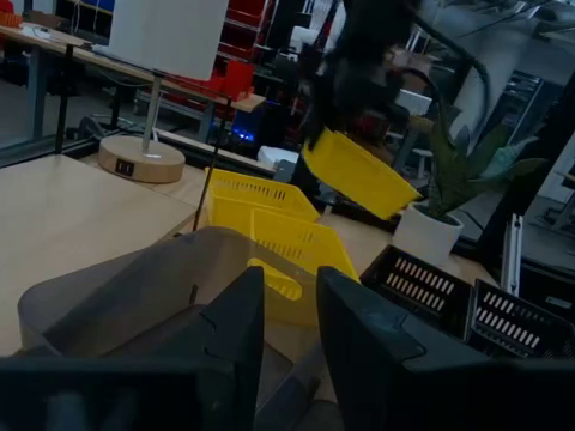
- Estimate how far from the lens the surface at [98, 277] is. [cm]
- Approx. 25.3 centimetres
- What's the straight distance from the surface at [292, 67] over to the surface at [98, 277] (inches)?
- Approx. 12.6 inches
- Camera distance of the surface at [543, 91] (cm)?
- Approx. 384.4 centimetres
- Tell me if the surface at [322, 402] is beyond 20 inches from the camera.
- No
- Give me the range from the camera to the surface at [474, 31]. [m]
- Approx. 3.990 metres
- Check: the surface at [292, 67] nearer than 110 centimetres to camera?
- Yes
